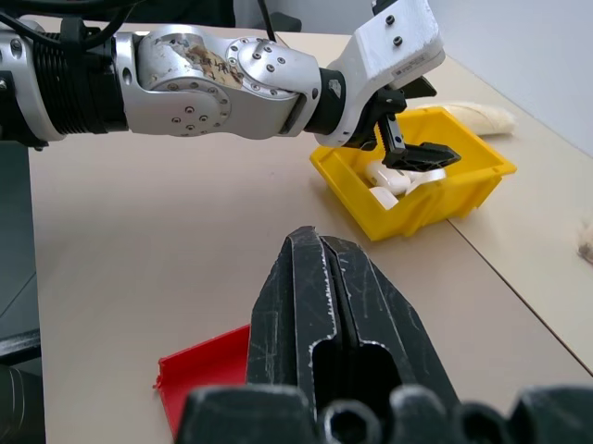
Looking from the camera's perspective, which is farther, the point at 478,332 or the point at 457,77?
the point at 457,77

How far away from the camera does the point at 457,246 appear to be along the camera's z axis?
37.2cm

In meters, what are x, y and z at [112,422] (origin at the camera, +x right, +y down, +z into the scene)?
(-0.103, 0.116, 0.209)

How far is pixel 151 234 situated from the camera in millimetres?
306

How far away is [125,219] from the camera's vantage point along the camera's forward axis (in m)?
0.31

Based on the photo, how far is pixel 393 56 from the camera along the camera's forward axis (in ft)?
0.75

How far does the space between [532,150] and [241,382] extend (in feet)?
1.79

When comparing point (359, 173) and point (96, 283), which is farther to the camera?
point (359, 173)

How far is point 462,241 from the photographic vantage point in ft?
1.24

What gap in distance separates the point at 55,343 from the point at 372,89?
26.5 cm

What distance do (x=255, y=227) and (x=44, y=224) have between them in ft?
0.56

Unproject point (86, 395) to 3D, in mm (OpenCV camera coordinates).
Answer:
(-122, 104, 216)

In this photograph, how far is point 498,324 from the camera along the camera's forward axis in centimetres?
31.5

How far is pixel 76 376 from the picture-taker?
0.727 feet

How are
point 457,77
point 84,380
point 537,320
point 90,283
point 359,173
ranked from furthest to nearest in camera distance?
point 457,77
point 359,173
point 537,320
point 90,283
point 84,380

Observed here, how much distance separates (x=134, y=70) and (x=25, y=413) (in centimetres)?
38.9

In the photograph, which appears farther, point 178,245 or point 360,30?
point 178,245

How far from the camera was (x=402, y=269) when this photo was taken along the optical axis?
1.103 feet

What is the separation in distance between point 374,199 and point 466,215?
0.427ft

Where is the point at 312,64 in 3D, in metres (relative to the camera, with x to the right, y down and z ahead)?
(0.014, -0.105, 0.246)

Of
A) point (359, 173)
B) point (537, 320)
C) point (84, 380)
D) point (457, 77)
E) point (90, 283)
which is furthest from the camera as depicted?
point (457, 77)

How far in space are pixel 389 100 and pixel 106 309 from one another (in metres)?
0.25

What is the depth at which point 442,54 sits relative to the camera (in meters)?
0.23
